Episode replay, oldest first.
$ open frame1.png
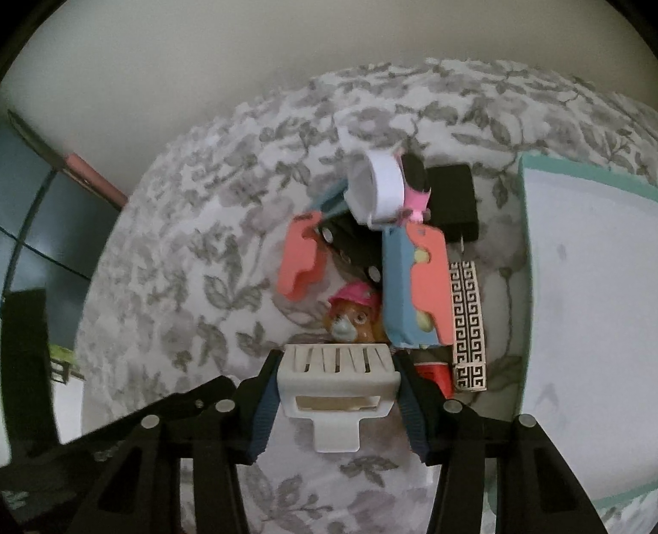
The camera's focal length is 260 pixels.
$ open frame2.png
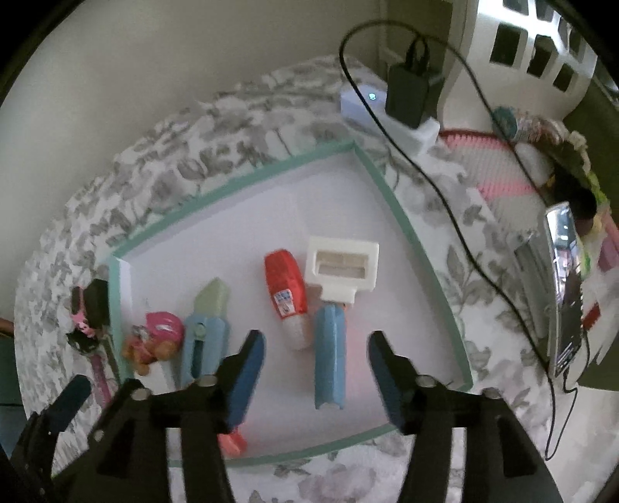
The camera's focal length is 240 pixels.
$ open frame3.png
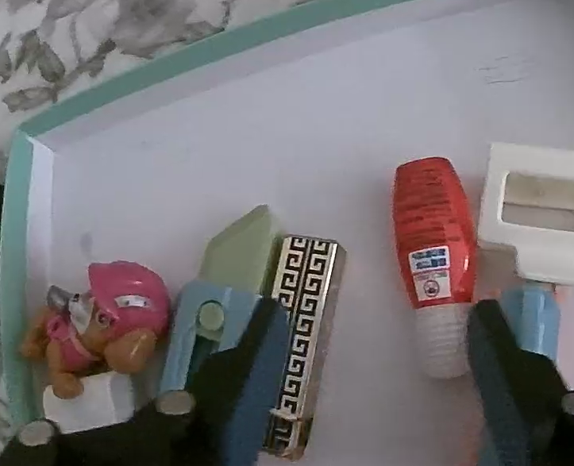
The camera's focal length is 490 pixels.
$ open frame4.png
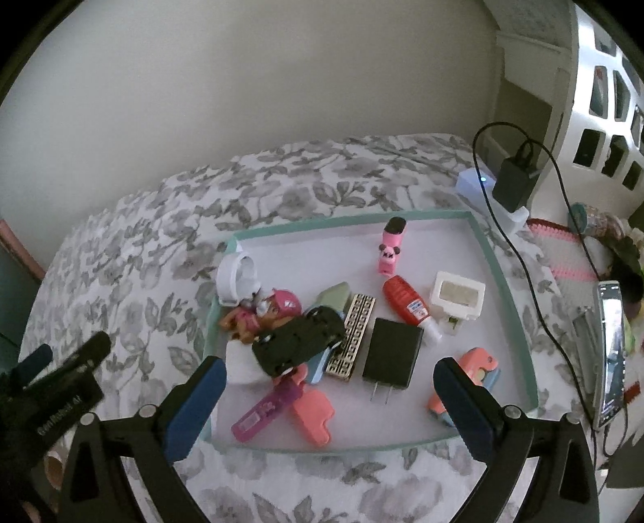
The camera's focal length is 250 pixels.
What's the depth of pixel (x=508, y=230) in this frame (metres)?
0.263
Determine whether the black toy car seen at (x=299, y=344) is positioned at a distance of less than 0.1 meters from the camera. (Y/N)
N
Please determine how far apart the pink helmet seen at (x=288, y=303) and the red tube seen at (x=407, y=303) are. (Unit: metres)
0.105
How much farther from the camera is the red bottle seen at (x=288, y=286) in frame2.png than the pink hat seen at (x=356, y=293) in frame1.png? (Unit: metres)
0.024
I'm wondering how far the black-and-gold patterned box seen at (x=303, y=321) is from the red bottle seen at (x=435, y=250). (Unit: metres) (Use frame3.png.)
0.051
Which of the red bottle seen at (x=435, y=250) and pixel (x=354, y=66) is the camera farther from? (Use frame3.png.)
pixel (x=354, y=66)
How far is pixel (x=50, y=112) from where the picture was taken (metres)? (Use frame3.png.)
0.226
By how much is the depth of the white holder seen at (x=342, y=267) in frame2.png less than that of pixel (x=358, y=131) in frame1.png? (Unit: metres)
0.091
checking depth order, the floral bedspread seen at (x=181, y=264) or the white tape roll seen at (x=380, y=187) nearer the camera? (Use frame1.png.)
white tape roll
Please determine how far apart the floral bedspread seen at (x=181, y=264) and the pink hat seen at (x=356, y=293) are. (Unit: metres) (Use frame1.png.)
0.253
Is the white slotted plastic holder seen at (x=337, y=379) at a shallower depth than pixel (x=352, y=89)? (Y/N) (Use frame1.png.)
Y
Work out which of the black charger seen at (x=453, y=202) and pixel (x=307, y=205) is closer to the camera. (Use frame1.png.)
black charger seen at (x=453, y=202)
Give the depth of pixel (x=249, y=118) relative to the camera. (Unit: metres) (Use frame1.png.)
0.415
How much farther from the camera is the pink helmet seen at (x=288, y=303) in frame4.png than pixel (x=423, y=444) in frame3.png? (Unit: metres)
0.055
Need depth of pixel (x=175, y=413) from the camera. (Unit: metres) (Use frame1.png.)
0.084
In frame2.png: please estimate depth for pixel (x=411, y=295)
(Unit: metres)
0.178
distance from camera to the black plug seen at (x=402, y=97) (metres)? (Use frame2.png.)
0.166
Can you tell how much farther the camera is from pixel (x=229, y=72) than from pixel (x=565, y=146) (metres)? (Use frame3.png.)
0.054
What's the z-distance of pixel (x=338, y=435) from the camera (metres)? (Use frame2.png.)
0.156
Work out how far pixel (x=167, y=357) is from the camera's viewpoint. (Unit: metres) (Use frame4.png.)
0.234
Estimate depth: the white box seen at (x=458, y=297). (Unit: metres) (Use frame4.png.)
0.201
